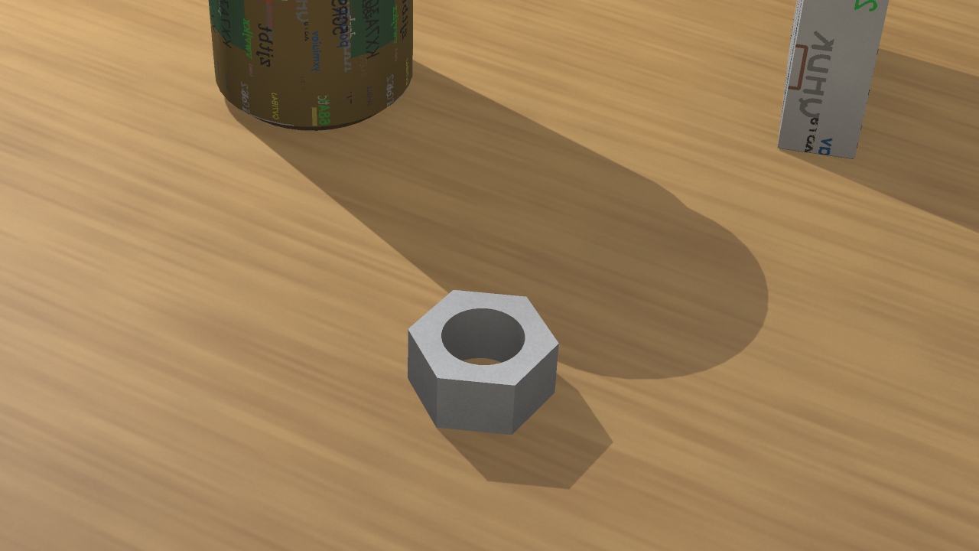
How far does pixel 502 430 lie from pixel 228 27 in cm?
18.4

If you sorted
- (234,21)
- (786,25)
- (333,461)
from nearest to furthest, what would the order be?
(333,461) < (234,21) < (786,25)

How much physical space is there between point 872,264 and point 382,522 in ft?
0.637

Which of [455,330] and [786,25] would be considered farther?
[786,25]

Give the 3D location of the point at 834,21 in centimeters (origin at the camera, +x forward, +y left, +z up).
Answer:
(56.5, -11.6, 8.5)

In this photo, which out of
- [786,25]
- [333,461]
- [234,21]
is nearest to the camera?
[333,461]

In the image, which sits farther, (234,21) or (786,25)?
(786,25)

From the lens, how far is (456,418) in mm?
488

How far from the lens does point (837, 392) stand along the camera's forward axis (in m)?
0.509

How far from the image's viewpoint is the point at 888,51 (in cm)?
65.4

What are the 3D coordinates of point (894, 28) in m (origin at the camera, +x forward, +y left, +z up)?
(0.667, -0.160, 0.098)

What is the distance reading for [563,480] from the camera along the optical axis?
1.569 feet

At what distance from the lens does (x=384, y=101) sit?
60.1 cm

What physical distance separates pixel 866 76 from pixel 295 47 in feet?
0.640

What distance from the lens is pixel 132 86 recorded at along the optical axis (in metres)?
0.619

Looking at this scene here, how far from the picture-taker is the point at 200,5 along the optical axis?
0.663m

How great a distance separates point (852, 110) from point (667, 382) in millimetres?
138

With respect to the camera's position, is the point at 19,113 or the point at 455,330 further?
the point at 19,113

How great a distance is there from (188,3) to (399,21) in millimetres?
117

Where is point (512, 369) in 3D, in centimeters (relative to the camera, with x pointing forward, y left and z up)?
(48.3, -0.7, -2.7)

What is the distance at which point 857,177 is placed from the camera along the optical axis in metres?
0.592

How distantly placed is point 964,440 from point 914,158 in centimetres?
14.0

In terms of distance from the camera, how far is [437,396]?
0.484 m
